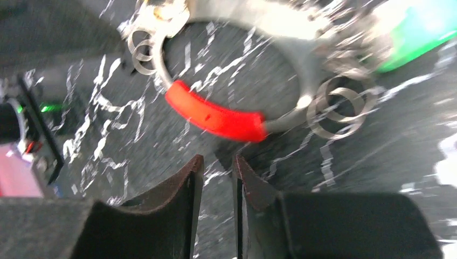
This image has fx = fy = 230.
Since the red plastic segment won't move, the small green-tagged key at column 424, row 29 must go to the left in the image to meet it.
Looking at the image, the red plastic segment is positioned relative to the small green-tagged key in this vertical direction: down.
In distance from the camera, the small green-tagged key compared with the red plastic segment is closer.
